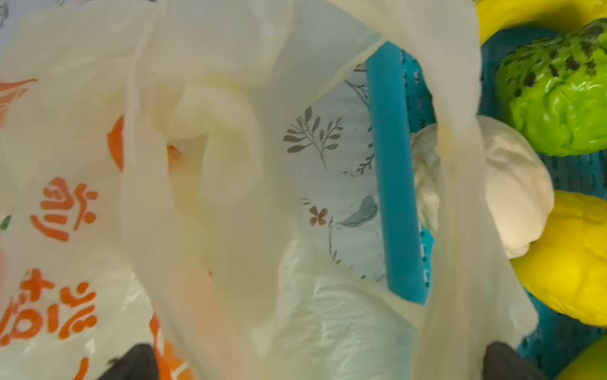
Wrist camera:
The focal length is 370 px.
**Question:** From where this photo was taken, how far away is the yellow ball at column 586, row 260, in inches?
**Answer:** Roughly 7.3 inches.

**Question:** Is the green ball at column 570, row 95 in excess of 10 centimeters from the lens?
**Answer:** Yes.

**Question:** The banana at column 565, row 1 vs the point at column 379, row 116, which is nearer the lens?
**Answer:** The point at column 379, row 116.

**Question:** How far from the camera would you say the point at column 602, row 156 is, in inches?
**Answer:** Roughly 9.6 inches.

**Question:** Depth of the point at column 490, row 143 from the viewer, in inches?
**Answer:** Roughly 7.3 inches.

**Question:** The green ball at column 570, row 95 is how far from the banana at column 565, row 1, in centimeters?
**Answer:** Roughly 7.4 centimeters.

